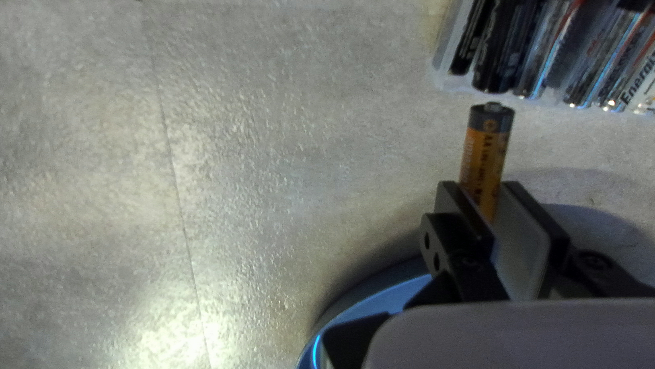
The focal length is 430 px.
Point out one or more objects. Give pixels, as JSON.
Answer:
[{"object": "clear plastic container", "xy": [442, 65]}]

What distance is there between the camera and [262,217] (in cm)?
23.4

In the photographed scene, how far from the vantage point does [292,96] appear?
0.192 m

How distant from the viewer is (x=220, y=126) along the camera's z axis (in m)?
0.199

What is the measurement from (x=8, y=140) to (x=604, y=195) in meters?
0.309

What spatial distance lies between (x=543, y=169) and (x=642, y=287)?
0.125m

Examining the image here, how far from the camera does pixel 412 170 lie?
0.220 metres

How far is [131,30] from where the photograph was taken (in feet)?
0.560

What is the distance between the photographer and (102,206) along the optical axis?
0.224 meters

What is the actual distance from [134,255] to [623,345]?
240 millimetres

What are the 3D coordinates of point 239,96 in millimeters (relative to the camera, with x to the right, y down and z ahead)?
(-40, -40, 191)

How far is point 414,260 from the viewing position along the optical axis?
0.840 feet

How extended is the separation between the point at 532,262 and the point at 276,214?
14.1 centimetres

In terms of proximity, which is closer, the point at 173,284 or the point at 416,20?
the point at 416,20

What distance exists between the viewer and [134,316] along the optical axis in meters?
0.281

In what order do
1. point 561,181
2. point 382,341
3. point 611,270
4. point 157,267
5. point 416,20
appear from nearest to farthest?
point 382,341, point 611,270, point 416,20, point 561,181, point 157,267

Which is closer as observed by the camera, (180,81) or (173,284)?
(180,81)

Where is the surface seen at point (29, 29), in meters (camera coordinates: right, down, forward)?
(-0.121, -0.063, 0.168)
